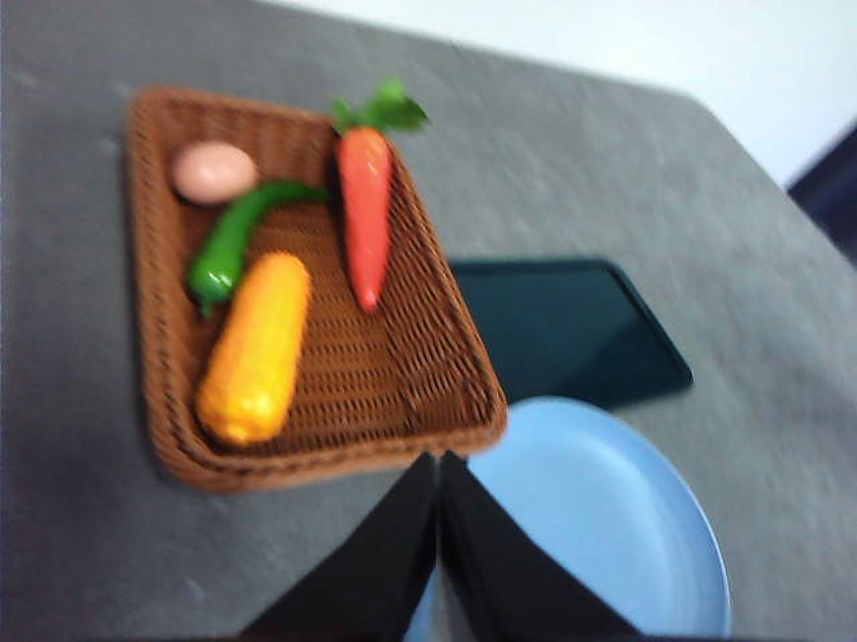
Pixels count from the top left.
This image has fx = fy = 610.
(1) To place the red-orange carrot seen at x=366, y=214 at the flat black tray seen at x=563, y=327, which direction across the image would it travel, left or right?
Solution: right
(2) In the picture, is the blue plate seen at x=603, y=507 further left or further right than the brown wicker basket seen at x=442, y=388?
Solution: right
(3) The red-orange carrot seen at x=366, y=214 is fixed in place; which horizontal direction should the green pepper seen at x=236, y=240 be shifted to reach it?
Solution: right
(4) Determine whether the gripper lies to the right or left of the orange-yellow corn seen at x=256, y=347 in image coordinates.
Solution: right
(5) The flat black tray seen at x=563, y=327 stays put; to reach it, must the orange-yellow corn seen at x=256, y=347 move farther from the camera or closer to it?
Solution: farther
(6) If the robot picked up the brown wicker basket seen at x=442, y=388, which way would it have to carry it in the image to reach the blue plate seen at x=603, y=507, down or up?
Solution: down
